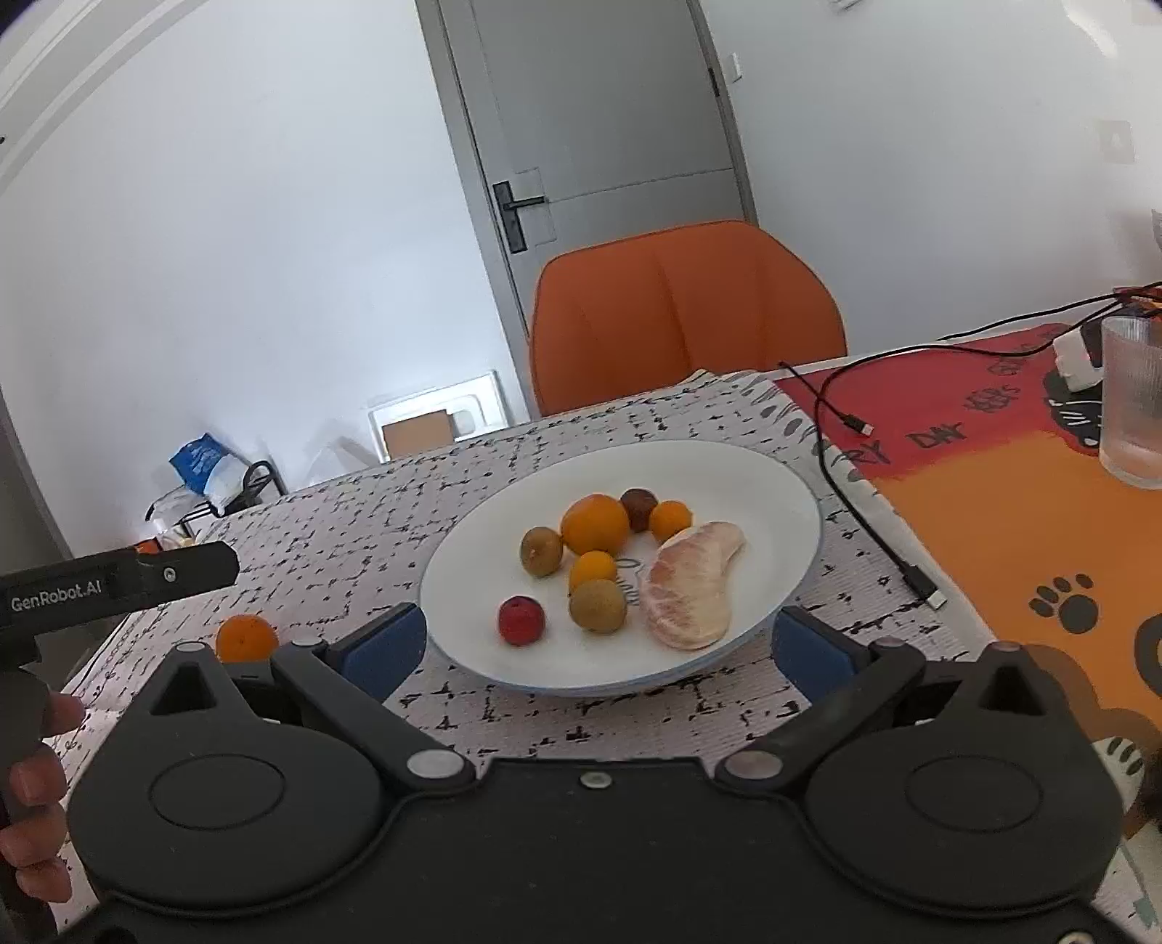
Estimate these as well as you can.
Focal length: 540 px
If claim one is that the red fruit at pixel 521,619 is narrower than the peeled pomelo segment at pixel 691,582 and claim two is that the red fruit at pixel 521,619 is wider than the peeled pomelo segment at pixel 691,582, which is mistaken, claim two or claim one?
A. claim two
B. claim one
A.
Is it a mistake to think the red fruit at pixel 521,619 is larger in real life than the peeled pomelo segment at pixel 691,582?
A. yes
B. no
A.
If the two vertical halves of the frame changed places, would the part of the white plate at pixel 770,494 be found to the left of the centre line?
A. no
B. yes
B.
